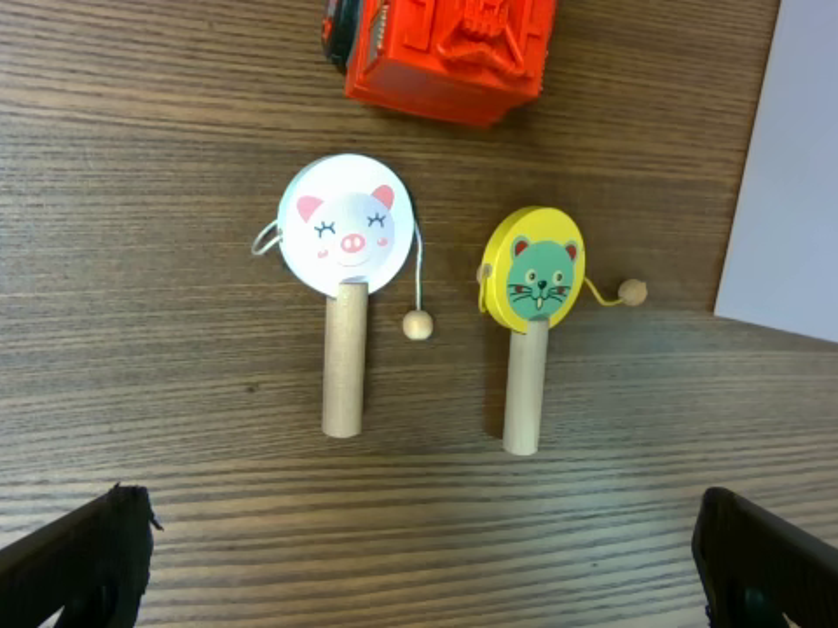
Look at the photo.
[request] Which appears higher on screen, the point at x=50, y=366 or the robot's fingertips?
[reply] the point at x=50, y=366
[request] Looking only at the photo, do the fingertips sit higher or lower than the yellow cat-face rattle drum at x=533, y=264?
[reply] lower
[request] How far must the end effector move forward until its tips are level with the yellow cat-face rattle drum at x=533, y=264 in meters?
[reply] 0.134
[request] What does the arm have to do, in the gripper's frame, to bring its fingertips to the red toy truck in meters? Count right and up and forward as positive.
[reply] +0.004, +0.067, +0.093
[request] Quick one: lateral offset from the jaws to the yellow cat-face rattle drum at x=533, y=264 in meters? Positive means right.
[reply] +0.041
